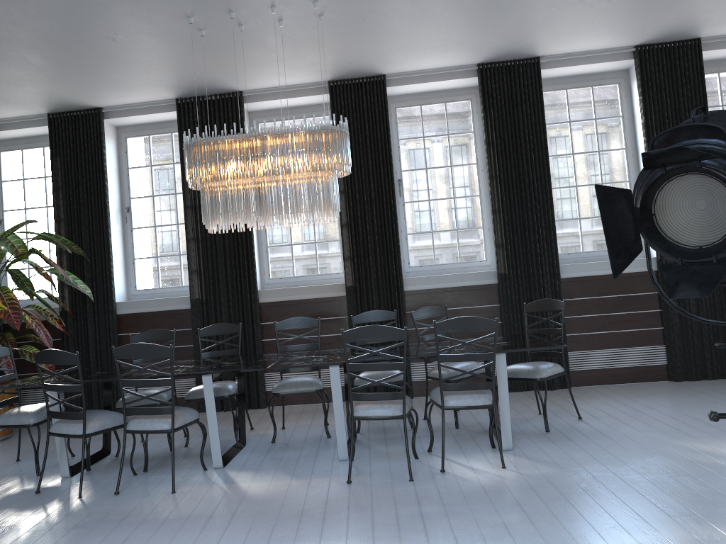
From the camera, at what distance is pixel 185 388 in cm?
660

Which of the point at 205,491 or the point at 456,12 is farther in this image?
the point at 456,12

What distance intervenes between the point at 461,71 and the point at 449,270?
2.08 meters

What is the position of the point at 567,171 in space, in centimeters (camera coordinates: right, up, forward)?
(216, 79, 665)

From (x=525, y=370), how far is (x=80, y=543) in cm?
316

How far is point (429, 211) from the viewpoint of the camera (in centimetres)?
678

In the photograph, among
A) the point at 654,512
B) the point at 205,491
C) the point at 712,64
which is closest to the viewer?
the point at 654,512

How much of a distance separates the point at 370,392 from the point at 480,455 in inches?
88.6

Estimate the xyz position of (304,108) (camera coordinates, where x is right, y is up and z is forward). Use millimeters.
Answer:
(-647, 1536, 6944)

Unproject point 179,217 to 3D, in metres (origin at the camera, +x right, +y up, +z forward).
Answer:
(-2.06, 0.33, 7.06)

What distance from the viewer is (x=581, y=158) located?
21.8 ft

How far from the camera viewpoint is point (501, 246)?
20.6ft

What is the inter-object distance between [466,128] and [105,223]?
3986 millimetres

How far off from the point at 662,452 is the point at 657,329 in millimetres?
2466

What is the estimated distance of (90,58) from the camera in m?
5.36

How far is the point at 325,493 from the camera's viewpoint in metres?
3.70

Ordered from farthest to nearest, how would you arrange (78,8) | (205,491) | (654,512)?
(78,8), (205,491), (654,512)

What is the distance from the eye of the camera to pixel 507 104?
6297 mm

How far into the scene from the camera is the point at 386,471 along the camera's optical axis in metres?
4.02

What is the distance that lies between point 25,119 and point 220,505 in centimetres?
515

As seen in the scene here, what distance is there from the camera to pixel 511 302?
6.24 metres

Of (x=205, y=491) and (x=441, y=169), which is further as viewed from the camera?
(x=441, y=169)

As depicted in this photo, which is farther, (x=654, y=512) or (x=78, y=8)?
(x=78, y=8)
